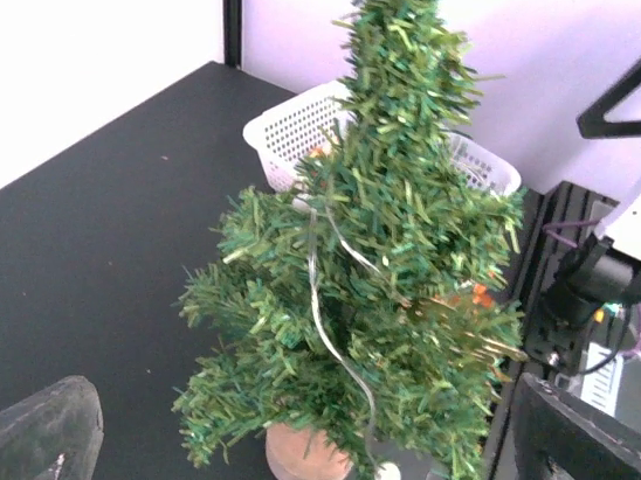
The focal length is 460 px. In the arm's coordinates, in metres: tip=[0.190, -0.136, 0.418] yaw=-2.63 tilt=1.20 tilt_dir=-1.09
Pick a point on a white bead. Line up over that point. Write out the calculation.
White bead: pixel (388, 474)
Spot straight below the gripper: below the picture
Offset right in the picture ≈ 0.070 m
Offset up in the picture ≈ 0.053 m
Picture right, in the arm's axes = (cos(yaw), sin(yaw)) = (cos(-2.63), sin(-2.63)) = (-0.872, -0.490)
Picture up, in the arm's axes = (-sin(yaw), cos(yaw)) = (0.490, -0.872)
Move = offset right * picture right + offset up * picture up = 0.070 * (-0.872, -0.490) + 0.053 * (0.490, -0.872) = (-0.035, -0.081) m
Target = tip + move = (0.190, -0.136) + (-0.035, -0.081) = (0.155, -0.217) m
Length of the move = sqrt((-0.035)^2 + (-0.081)^2) = 0.088 m
Already lined up (within 0.02 m)? 0.088 >= 0.02, so no
